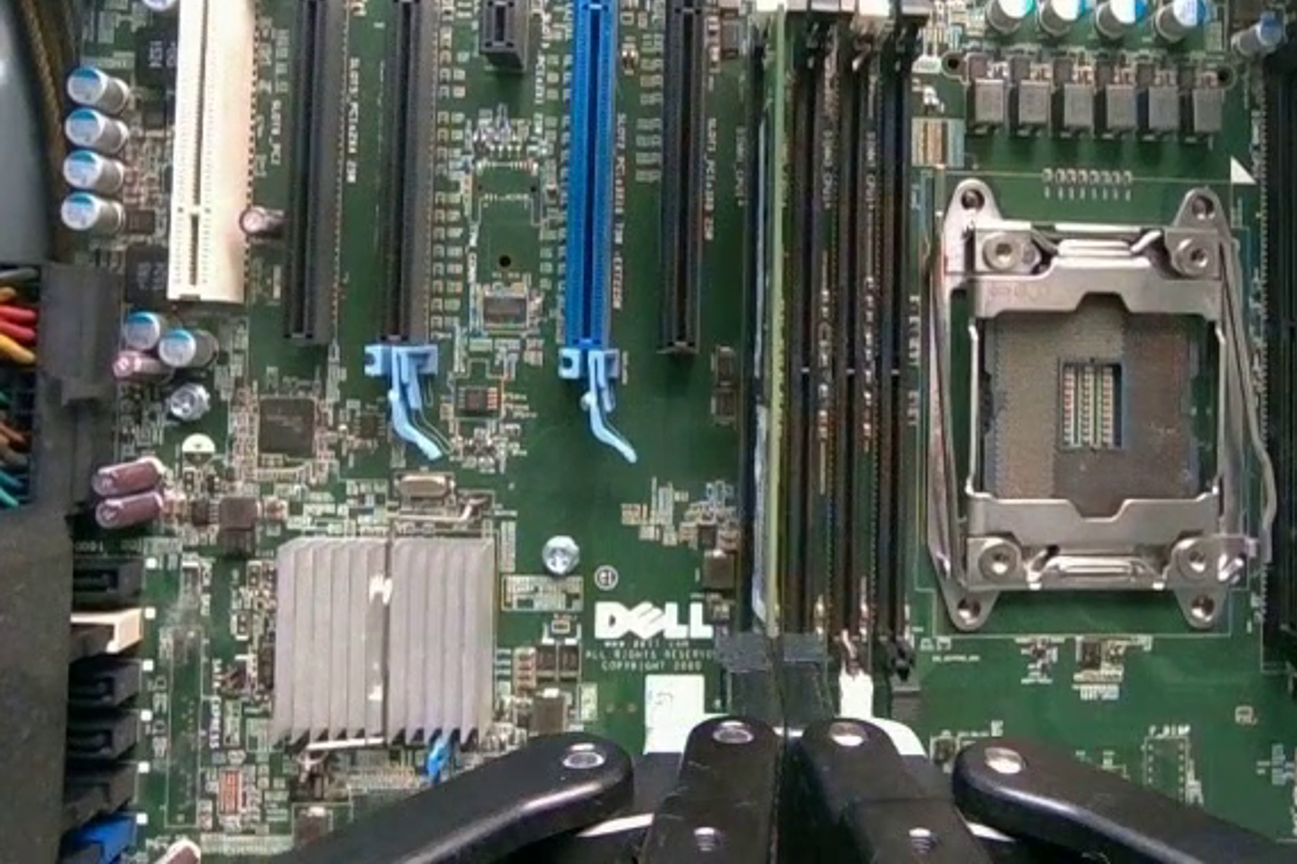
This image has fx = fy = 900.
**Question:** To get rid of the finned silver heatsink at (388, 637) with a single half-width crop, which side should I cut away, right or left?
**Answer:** left

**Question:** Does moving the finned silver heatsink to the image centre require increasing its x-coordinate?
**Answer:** yes

